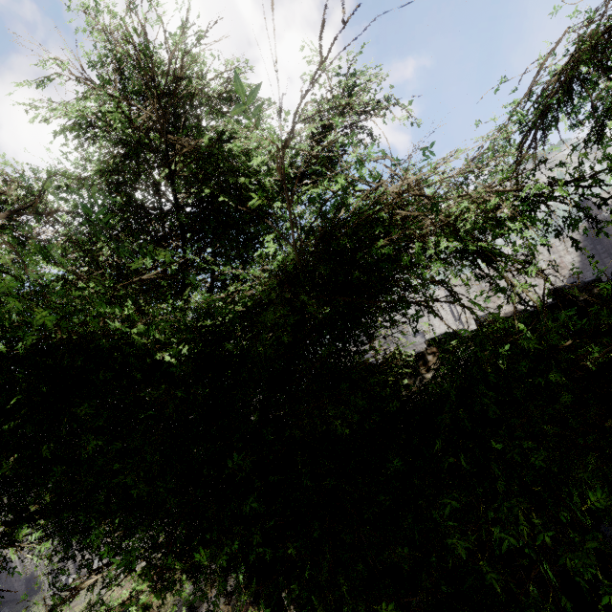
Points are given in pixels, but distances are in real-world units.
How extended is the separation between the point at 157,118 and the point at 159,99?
223 mm

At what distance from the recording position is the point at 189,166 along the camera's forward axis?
14.3ft

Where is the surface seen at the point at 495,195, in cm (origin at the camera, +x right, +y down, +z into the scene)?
(172, -100, 278)

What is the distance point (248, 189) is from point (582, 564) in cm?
497

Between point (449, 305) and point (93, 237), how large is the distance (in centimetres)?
3934

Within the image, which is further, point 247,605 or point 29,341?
point 247,605

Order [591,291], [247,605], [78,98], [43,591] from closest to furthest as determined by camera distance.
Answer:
[78,98] → [591,291] → [247,605] → [43,591]

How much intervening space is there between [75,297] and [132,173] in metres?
2.53

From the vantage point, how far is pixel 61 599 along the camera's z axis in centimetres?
330

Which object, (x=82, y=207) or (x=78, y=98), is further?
(x=78, y=98)

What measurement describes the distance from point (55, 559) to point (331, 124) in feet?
103

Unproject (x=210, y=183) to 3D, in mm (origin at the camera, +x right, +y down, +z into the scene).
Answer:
(-1363, -1760, 4383)

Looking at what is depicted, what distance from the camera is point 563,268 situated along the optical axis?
22844mm

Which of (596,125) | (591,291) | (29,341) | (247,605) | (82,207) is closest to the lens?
(29,341)

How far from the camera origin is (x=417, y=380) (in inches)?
318

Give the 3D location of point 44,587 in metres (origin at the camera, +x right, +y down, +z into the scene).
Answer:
(-18.30, 19.70, 21.41)

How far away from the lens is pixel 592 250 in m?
22.2

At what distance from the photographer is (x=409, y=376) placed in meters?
8.14

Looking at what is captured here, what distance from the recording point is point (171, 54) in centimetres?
314

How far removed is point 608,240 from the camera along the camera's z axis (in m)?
20.9

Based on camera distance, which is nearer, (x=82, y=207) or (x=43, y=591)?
(x=82, y=207)

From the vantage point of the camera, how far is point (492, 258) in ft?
8.48

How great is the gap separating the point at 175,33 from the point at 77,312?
113 inches
